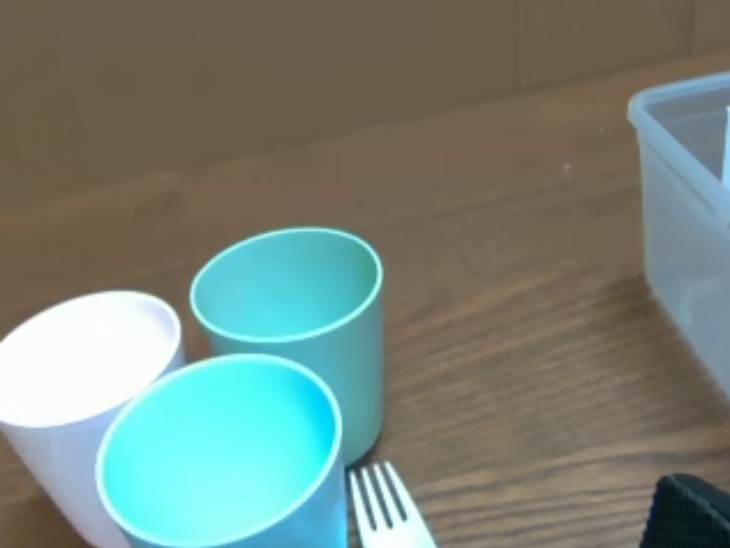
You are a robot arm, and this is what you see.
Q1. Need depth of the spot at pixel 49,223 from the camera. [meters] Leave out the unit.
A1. 0.552

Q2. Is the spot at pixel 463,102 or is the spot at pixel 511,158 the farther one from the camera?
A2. spot at pixel 463,102

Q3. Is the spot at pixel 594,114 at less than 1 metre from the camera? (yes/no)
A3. Yes.

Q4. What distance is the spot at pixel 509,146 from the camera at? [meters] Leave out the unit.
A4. 0.548

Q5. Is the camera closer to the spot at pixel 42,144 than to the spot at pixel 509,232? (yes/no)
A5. No.

